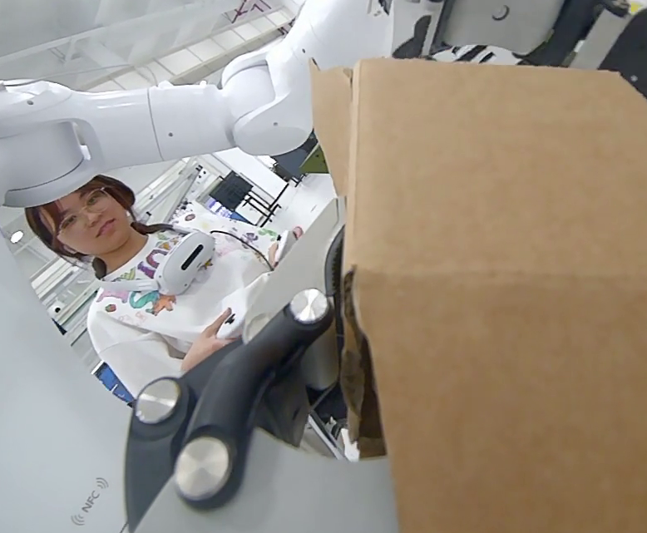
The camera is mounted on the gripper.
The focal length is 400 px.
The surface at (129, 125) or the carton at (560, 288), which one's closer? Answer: Of the carton at (560, 288) and the surface at (129, 125), nearest the camera position is the carton at (560, 288).
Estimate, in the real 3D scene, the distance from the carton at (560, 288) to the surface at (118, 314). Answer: Measured in 3D, the distance from the carton at (560, 288) to the surface at (118, 314) is 0.971 metres.
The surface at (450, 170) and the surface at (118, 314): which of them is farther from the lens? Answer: Measured from the camera, the farther of the surface at (450, 170) and the surface at (118, 314) is the surface at (118, 314).
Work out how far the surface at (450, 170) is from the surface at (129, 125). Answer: The distance separating the surface at (450, 170) and the surface at (129, 125) is roughly 0.489 metres.
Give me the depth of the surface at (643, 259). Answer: The surface at (643, 259) has a depth from the camera of 0.059 metres.
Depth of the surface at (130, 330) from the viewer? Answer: The distance from the camera to the surface at (130, 330) is 0.909 metres.
